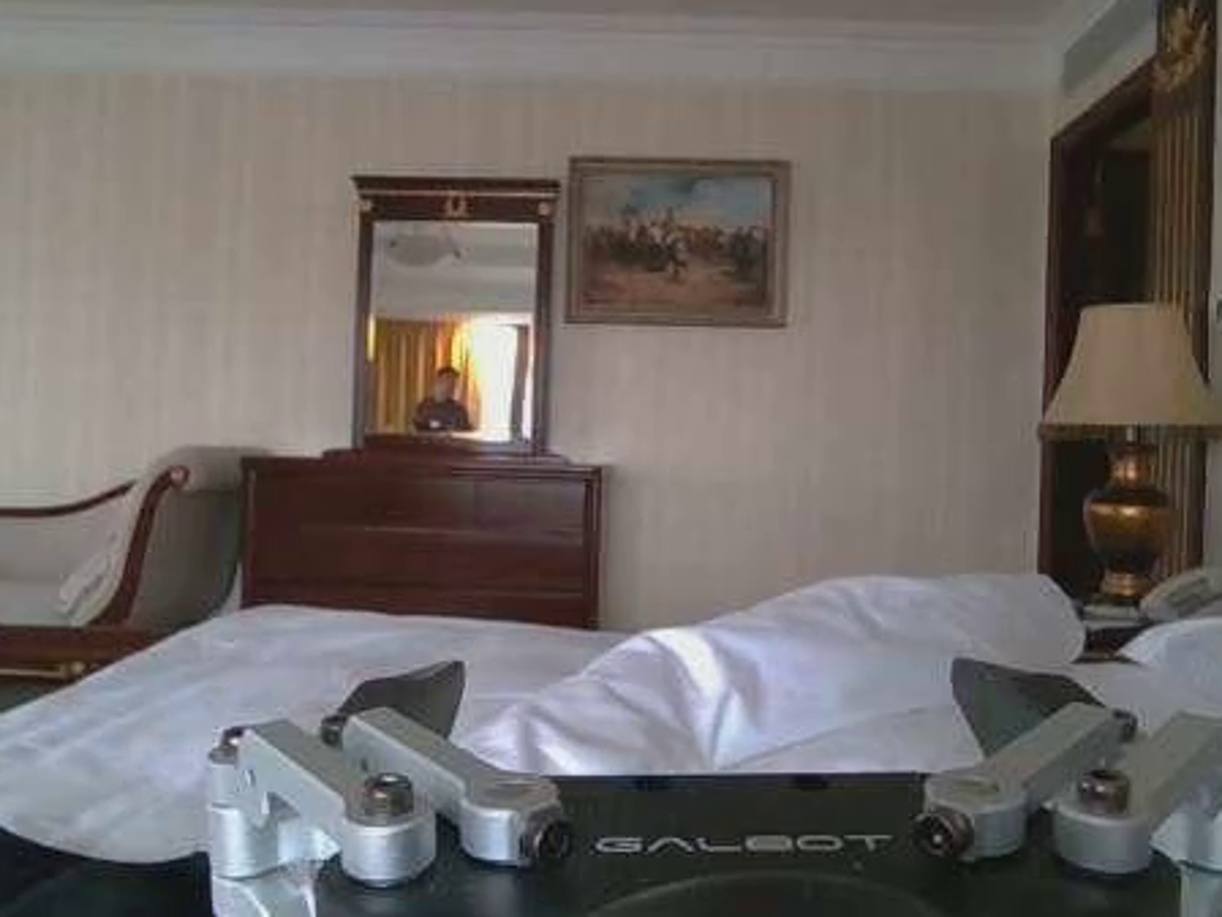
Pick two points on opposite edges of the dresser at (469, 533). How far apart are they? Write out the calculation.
Actual size ≈ 115.4 cm
Endpoints: (245, 518), (601, 542)
Size in the image = √((601 − 245)² + (542 − 518)²) = 357 px
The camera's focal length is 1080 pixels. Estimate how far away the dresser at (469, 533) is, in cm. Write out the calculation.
Depth = focal length × actual size ÷ size in the image = 1080 × 115.4 ÷ 357 = 349.1 cm
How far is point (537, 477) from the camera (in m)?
3.440
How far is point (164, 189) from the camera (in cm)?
392.5
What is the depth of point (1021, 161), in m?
3.874
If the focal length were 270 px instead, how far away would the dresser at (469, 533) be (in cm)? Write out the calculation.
Depth = focal length × actual size ÷ size in the image = 270 × 115.4 ÷ 357 = 87.3 cm
